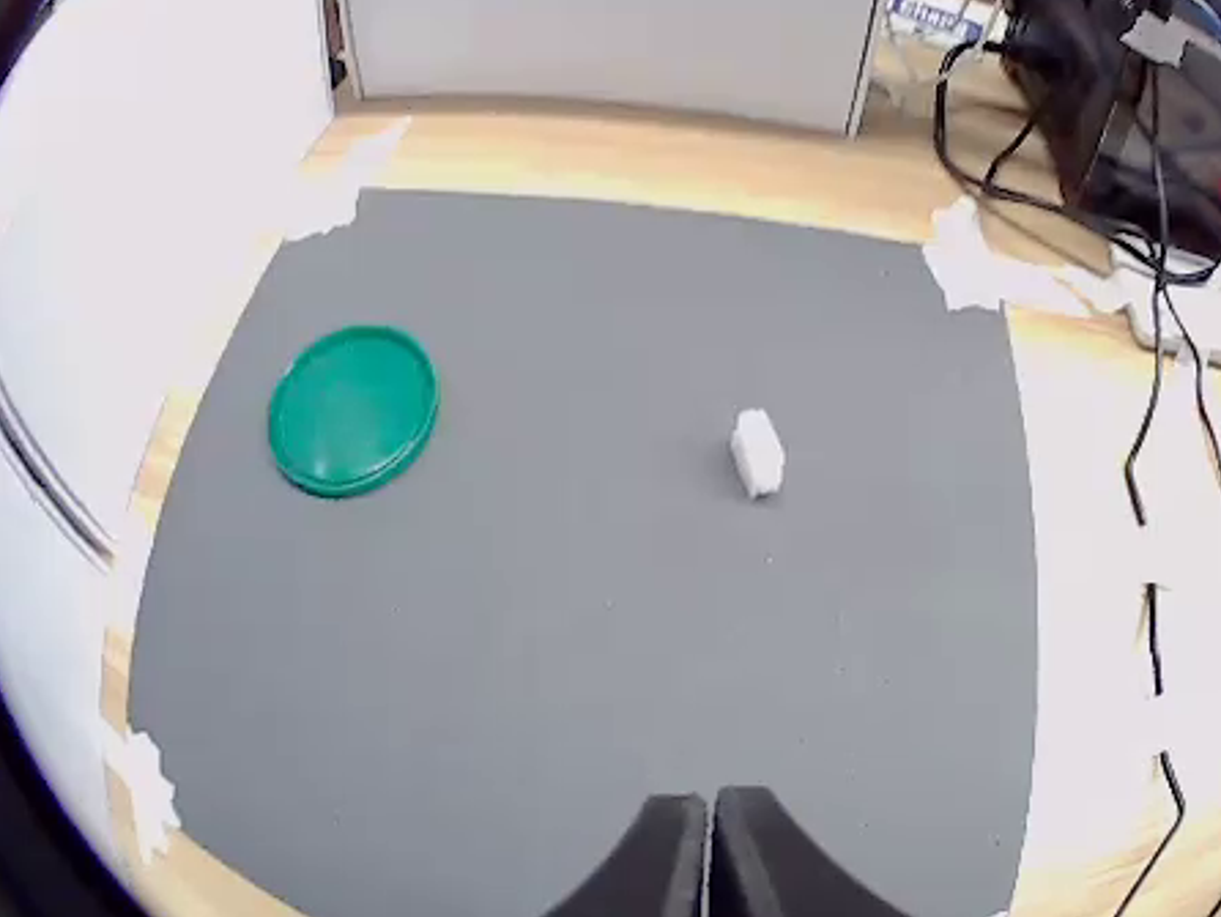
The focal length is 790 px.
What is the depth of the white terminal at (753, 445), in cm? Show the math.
True size: about 3.2 cm
Edges: (739, 413), (774, 490)
Size in pixels = sqrt((774 - 739)^2 + (490 - 413)^2) = 85 px
Depth = focal length * true size / size in pixels = 790 * 3.2 / 85 = 29.7 cm
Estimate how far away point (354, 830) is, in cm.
20.0
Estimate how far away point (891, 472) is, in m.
0.307
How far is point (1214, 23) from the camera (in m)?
0.256
